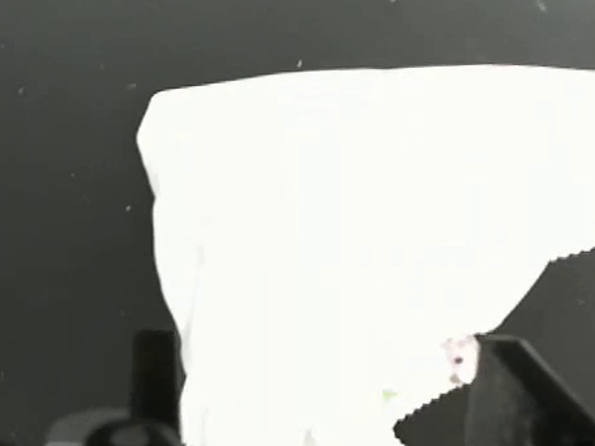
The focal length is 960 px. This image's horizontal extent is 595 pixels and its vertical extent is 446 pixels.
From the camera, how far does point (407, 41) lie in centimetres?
30.9

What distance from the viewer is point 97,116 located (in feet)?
1.025

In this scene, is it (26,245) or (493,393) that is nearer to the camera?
(493,393)

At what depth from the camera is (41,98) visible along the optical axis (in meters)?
0.312

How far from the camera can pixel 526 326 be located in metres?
0.316

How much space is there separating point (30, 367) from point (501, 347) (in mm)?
204

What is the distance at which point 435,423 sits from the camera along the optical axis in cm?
32.1

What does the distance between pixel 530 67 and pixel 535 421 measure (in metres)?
0.185

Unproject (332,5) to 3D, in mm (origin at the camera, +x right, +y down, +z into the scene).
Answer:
(10, -68, 309)

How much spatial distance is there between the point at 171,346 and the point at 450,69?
0.603ft

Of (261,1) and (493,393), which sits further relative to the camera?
(261,1)

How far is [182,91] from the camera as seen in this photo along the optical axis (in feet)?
1.020

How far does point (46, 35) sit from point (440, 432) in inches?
7.23

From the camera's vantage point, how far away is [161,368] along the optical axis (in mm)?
144

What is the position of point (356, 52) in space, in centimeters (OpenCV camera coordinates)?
(1.8, -5.3, 31.0)

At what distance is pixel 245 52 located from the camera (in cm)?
31.0

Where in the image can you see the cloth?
(360, 198)
